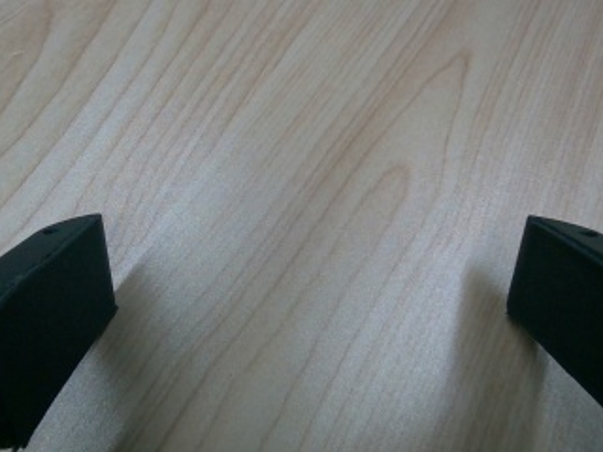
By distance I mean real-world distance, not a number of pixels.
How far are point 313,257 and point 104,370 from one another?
0.054 metres

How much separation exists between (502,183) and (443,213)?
0.020m

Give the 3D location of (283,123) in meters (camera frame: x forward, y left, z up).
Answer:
(0.117, 0.005, 0.029)

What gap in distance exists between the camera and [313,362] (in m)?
0.090

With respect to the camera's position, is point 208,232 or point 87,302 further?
point 208,232

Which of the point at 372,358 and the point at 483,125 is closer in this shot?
the point at 372,358

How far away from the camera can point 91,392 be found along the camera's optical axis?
0.278 feet

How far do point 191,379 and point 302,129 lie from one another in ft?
0.235

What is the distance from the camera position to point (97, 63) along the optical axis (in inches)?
4.81

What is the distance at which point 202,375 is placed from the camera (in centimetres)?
8.8

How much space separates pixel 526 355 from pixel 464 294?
0.71 inches

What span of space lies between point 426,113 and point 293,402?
0.285ft

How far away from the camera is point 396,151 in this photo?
11.5 cm

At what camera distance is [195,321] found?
0.303 feet

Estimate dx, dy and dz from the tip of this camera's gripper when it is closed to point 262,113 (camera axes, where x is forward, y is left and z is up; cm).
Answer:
(0.5, 1.5, 3.9)

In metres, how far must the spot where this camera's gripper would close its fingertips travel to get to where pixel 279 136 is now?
0.033

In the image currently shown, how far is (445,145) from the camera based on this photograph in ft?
0.383

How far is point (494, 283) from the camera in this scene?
0.101 m

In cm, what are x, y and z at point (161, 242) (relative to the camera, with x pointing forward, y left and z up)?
(10.0, 3.5, -0.4)

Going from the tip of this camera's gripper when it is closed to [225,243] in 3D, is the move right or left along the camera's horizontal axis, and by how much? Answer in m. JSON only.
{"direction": "left", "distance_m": 0.022}

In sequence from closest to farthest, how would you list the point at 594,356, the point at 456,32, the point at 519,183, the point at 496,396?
1. the point at 594,356
2. the point at 496,396
3. the point at 519,183
4. the point at 456,32

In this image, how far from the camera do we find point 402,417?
87mm

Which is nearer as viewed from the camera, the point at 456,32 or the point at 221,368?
the point at 221,368

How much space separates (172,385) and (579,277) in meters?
0.080

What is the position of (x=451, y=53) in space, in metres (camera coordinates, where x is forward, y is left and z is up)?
(0.131, -0.047, 0.054)

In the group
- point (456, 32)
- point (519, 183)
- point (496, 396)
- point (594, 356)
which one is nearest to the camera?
point (594, 356)

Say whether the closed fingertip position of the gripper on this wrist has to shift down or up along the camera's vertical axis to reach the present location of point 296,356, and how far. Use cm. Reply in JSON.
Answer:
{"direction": "down", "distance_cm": 2.3}
